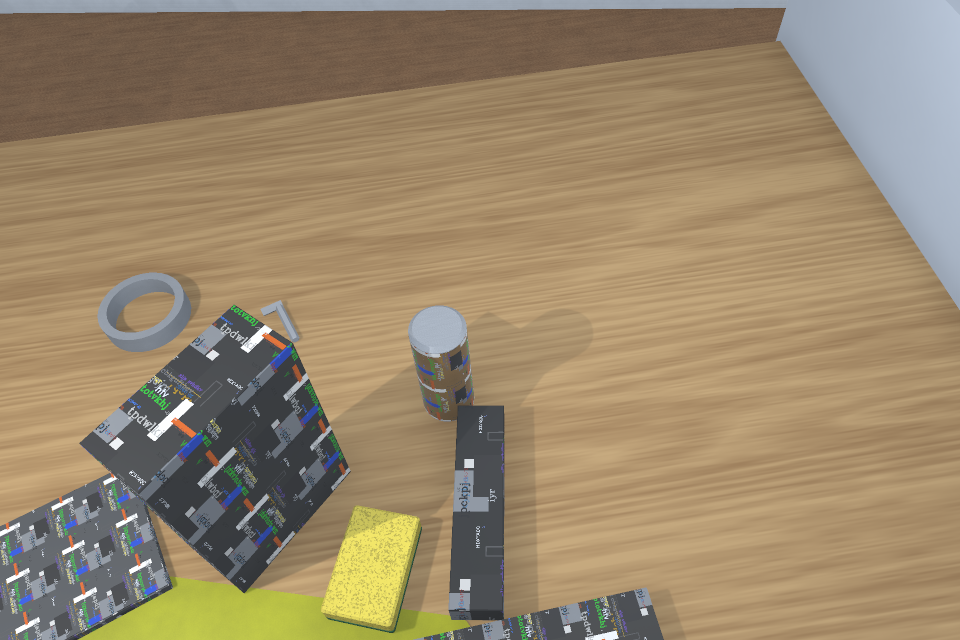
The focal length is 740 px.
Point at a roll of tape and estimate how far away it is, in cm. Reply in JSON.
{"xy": [131, 293], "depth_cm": 86.4}
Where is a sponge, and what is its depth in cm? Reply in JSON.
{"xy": [372, 569], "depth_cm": 64.4}
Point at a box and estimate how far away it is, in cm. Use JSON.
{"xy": [478, 515], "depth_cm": 66.0}
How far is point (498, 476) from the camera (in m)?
0.681
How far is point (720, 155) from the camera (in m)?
0.968
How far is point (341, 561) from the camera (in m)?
0.649
